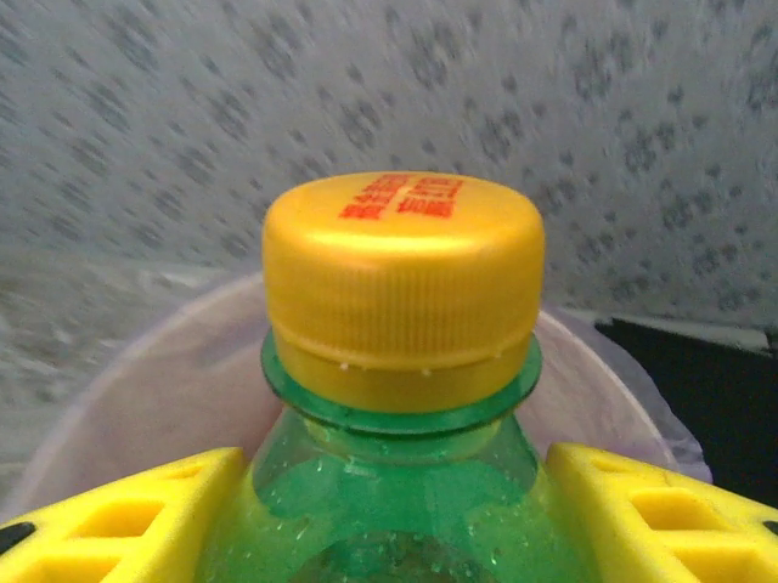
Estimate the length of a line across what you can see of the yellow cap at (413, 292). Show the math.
True span ≈ 4.1 cm
Endpoints: (266, 292), (540, 292)
Apparent span = 540 - 266 = 274 px
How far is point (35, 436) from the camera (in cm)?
47.7
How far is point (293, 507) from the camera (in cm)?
7.3
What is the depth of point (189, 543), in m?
0.066
